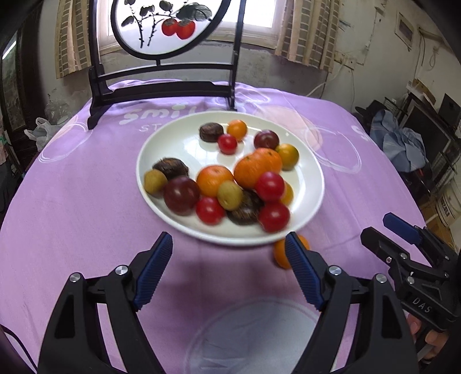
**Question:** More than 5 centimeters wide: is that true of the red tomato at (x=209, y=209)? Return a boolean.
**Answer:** False

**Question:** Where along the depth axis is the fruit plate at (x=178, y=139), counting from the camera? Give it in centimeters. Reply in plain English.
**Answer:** The fruit plate at (x=178, y=139) appears at a camera distance of 27.2 centimeters.

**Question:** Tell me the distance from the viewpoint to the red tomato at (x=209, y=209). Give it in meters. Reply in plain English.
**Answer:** Looking through the camera, the red tomato at (x=209, y=209) is about 0.173 meters away.

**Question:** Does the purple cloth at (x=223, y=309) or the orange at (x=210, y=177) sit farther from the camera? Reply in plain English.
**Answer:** Ranking the purple cloth at (x=223, y=309) and the orange at (x=210, y=177) by depth, the farther comes out as the orange.

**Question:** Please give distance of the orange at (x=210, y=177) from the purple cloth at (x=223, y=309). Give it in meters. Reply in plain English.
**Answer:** The 3D distance between the orange at (x=210, y=177) and the purple cloth at (x=223, y=309) comes to 0.137 meters.

